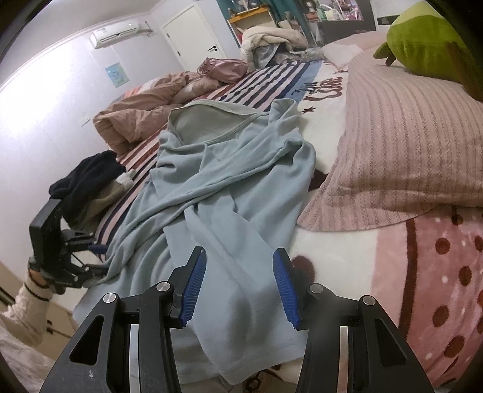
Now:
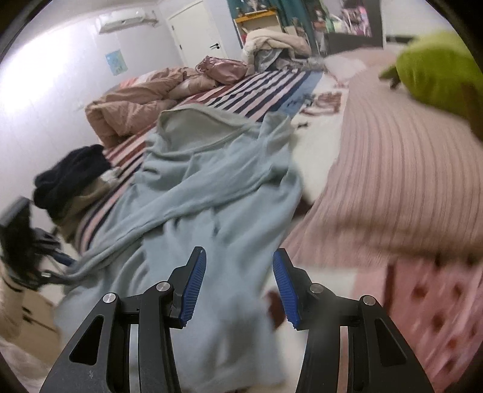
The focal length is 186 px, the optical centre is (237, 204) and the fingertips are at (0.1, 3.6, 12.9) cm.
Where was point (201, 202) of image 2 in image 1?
[218, 185]
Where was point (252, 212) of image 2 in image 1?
[269, 187]
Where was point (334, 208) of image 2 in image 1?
[347, 174]
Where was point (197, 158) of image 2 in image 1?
[211, 148]
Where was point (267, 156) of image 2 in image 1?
[280, 136]
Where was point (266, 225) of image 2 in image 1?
[284, 196]
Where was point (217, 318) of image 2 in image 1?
[243, 291]
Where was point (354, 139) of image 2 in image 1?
[357, 112]
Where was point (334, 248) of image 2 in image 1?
[352, 211]
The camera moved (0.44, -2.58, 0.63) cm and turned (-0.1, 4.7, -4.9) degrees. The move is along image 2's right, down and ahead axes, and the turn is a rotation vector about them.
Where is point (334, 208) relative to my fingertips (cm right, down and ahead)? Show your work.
Same point in image 1: (347, 174)
Lens distortion: too large to triangulate
Depth ≈ 15.4 cm
Right of the camera ≈ 8.9 cm
Down from the camera ≈ 0.3 cm
Offset = (right, down, depth) − fingertips = (8.9, 0.3, 15.4) − (0.1, 3.6, 12.9) = (8.8, -3.3, 2.5) cm
Would the fingertips close on that exact spot? no
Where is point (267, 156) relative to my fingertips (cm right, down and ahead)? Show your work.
Same point in image 1: (280, 136)
Lens distortion: too large to triangulate
Depth ≈ 27.5 cm
Right of the camera ≈ 4.6 cm
Down from the camera ≈ -7.4 cm
Offset = (right, down, depth) − fingertips = (4.6, -7.4, 27.5) − (0.1, 3.6, 12.9) = (4.5, -11.0, 14.6) cm
Would the fingertips close on that exact spot? no
